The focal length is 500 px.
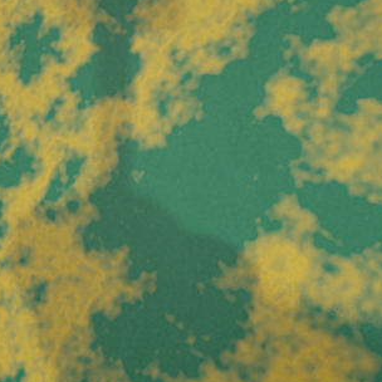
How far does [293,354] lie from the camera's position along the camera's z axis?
0.199 m

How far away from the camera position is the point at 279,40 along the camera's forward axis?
8.84 inches

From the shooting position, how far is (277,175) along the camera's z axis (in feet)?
0.702

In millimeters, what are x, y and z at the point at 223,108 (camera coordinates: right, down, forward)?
(14, -36, 227)

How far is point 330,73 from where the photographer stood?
0.706 ft

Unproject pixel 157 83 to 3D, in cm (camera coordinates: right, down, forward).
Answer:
(-1.6, -5.1, 24.0)

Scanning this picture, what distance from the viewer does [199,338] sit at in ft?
0.693

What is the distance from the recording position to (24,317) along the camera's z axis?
0.239 meters

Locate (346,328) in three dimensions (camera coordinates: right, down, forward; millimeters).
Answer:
(59, 53, 195)

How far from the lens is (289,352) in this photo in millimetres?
199

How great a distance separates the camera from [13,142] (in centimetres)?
26.0

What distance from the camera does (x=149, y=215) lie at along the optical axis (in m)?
0.229
